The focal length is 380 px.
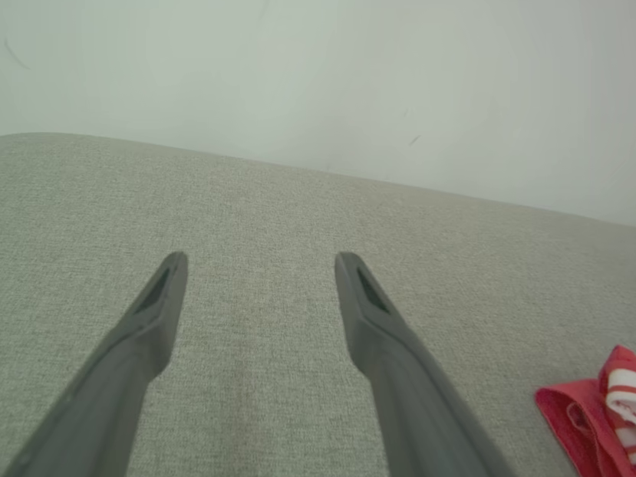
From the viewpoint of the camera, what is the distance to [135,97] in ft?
1.56

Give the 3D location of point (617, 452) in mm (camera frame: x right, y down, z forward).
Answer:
(141, 101, 194)

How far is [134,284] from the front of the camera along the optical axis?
0.21 metres

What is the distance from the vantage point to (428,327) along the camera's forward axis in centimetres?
24.3

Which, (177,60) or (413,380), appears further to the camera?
(177,60)

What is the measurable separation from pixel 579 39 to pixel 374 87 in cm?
28.5

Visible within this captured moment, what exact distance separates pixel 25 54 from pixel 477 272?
0.58m

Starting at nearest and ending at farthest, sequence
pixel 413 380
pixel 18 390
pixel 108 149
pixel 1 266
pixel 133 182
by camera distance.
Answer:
pixel 413 380 < pixel 18 390 < pixel 1 266 < pixel 133 182 < pixel 108 149

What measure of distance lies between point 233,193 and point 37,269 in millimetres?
158

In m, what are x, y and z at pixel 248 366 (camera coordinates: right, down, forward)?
(-0.035, 0.065, 0.188)

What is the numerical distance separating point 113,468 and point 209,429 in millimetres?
114

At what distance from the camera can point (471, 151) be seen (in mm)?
626

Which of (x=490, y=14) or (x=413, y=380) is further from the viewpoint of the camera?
(x=490, y=14)

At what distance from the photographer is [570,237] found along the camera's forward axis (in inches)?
16.90

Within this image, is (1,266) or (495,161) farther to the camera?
(495,161)

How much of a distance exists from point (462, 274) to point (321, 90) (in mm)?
338

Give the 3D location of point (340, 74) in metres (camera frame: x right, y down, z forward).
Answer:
(0.030, -0.225, 0.512)

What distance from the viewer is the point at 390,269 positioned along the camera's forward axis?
27.8 cm

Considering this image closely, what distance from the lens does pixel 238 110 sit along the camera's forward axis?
1.688ft

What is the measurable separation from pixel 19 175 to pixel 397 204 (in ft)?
1.11

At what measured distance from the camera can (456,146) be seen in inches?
24.30

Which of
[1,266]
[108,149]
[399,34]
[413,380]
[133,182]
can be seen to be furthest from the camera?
[399,34]

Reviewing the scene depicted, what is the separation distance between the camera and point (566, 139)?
0.64 meters
